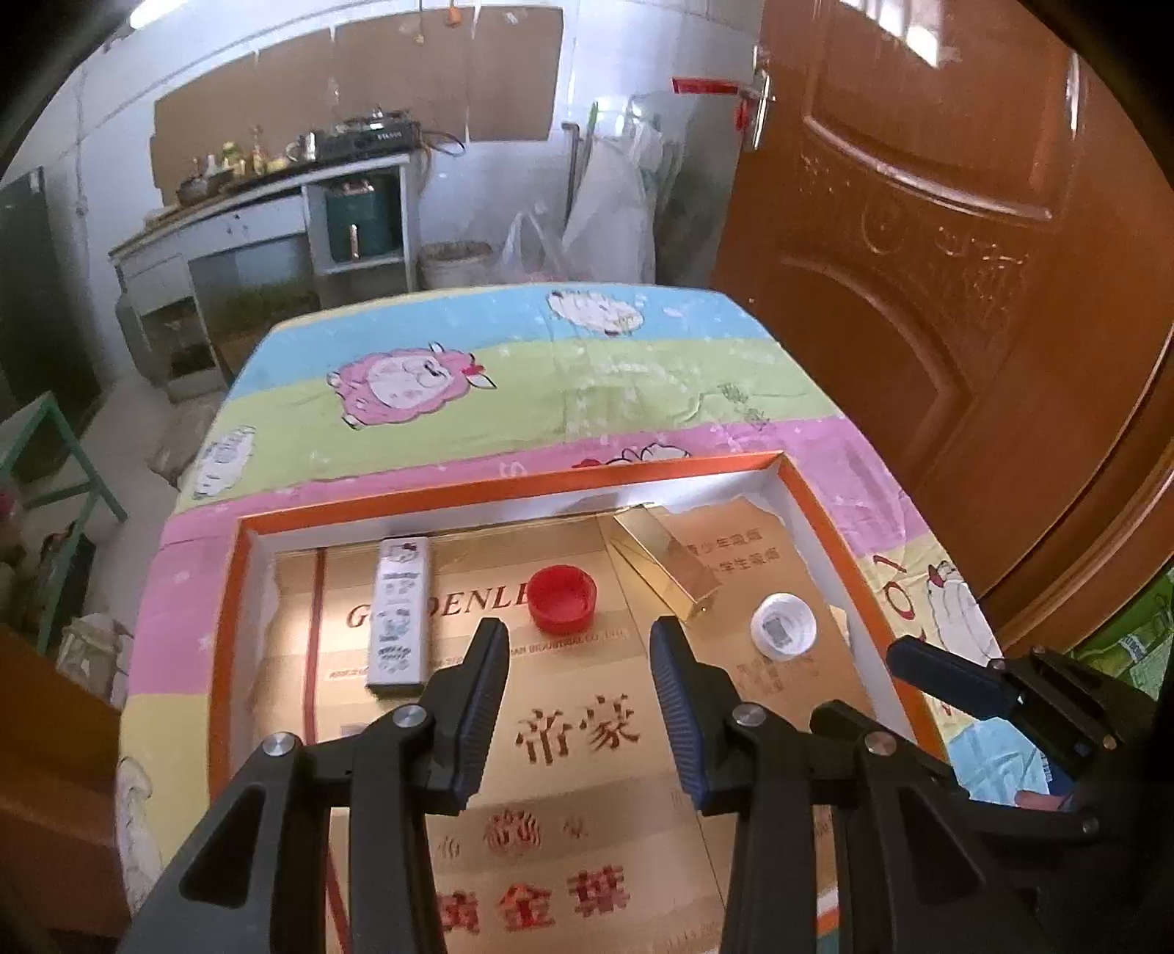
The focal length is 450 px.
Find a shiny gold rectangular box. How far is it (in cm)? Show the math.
Position in the image: (665, 562)
Endpoints: (642, 578), (680, 543)
Apparent span = √((680 - 642)² + (578 - 543)²) = 52 px
Physical span ≈ 2.4 cm
Depth = focal length · physical span / apparent span = 450 · 2.4 / 52 = 20.8 cm
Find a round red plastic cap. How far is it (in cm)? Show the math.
Position in the image: (562, 600)
Endpoints: (560, 564), (560, 636)
Apparent span = 636 - 564 = 72 px
Physical span ≈ 3.3 cm
Depth = focal length · physical span / apparent span = 450 · 3.3 / 72 = 20.6 cm
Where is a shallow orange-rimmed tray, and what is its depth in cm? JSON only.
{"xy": [509, 487], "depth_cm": 21.3}
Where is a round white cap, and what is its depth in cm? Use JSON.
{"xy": [784, 624], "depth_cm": 18.7}
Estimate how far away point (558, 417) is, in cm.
29.5
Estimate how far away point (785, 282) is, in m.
0.676
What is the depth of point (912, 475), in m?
0.507
